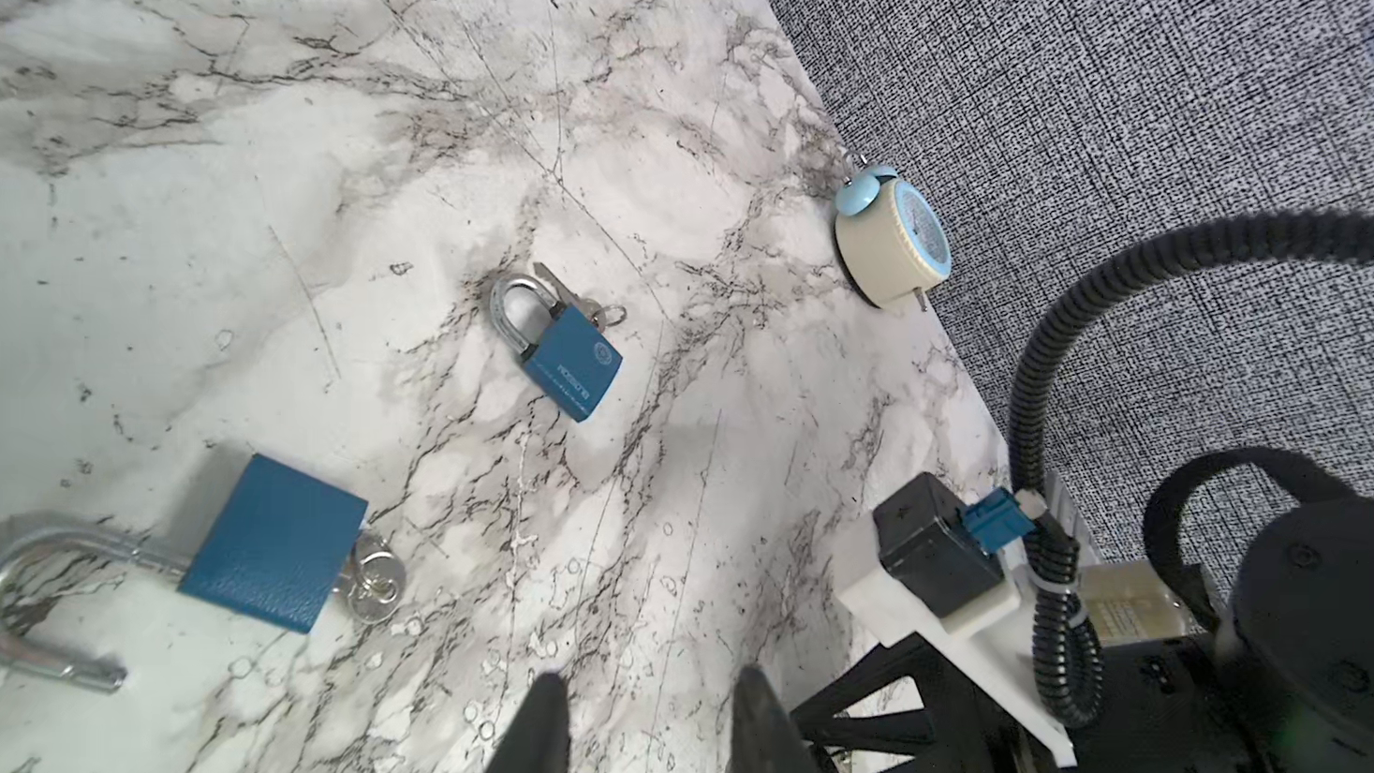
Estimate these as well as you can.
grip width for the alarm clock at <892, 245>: 0.080m
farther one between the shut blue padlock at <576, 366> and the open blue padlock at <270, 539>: the shut blue padlock
